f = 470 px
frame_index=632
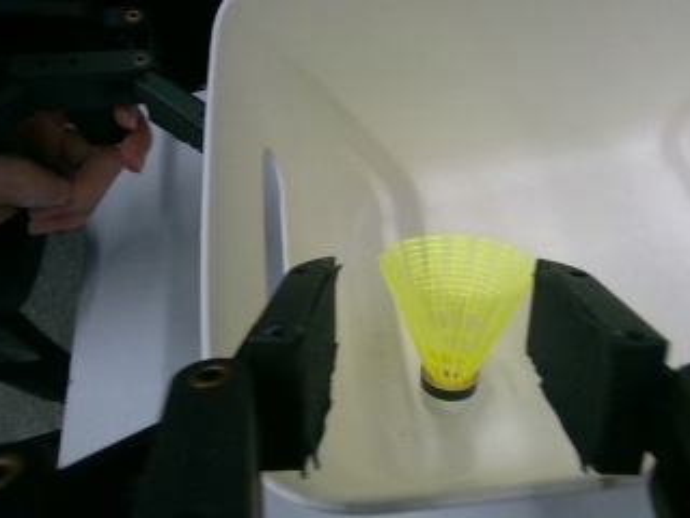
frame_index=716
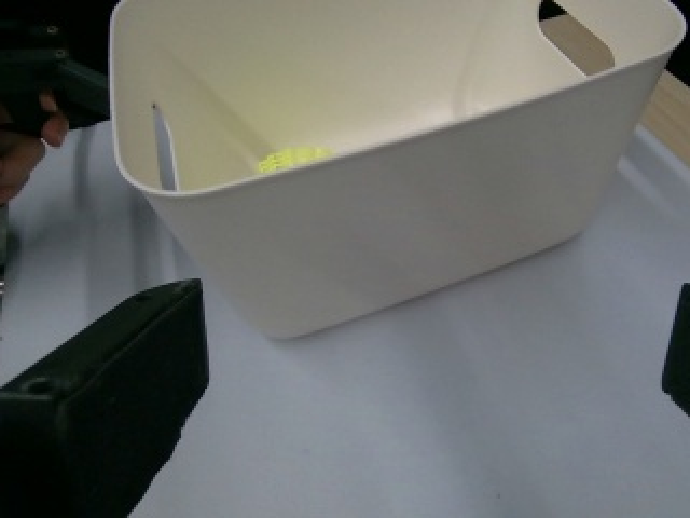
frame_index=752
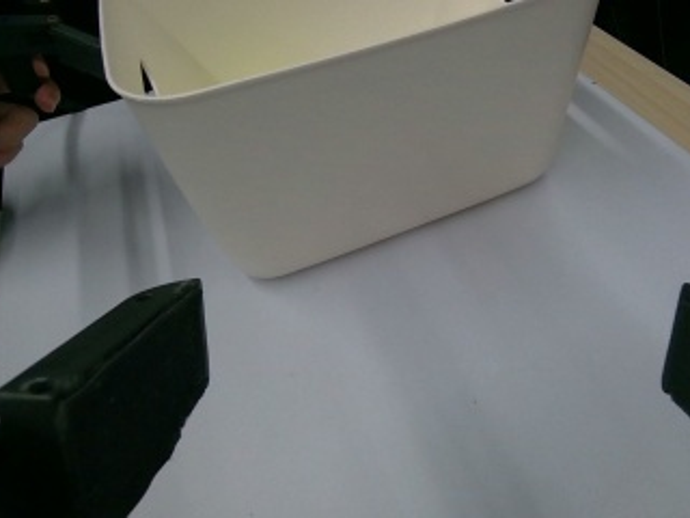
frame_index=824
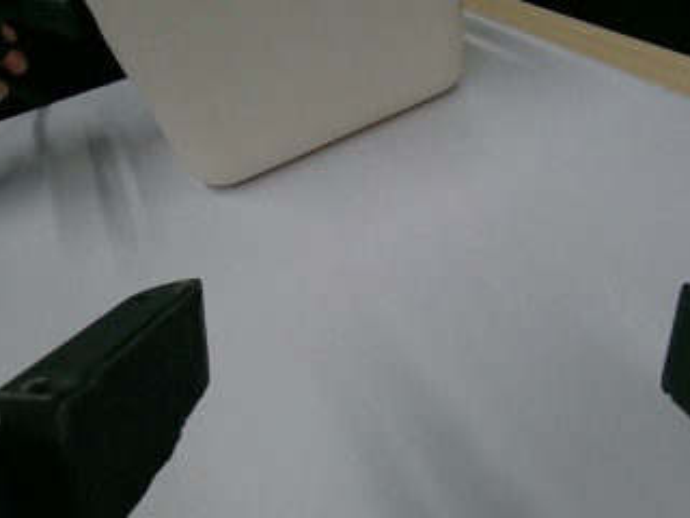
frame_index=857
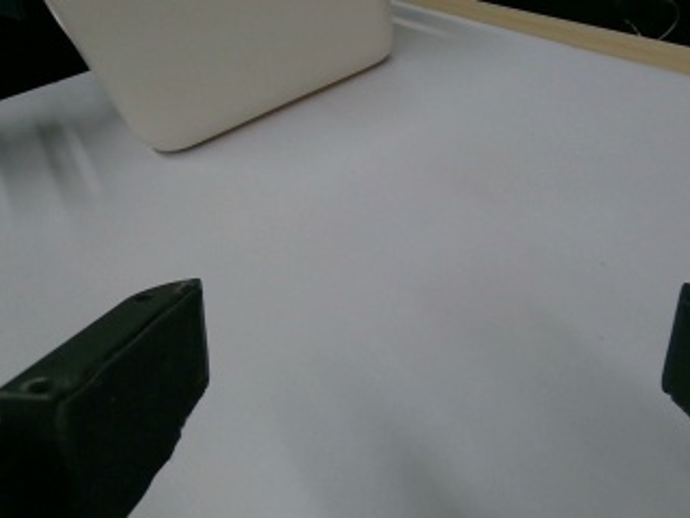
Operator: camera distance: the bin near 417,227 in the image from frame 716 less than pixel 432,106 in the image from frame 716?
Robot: yes
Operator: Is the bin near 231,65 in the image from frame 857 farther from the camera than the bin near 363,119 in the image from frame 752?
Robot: yes
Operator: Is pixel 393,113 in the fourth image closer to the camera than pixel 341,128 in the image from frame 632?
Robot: no
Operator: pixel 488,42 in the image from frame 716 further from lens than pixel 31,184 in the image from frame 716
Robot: no
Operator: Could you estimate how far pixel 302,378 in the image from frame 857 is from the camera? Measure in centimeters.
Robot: 20.9cm
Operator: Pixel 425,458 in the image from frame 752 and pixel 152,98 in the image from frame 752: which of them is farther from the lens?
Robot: pixel 425,458 in the image from frame 752
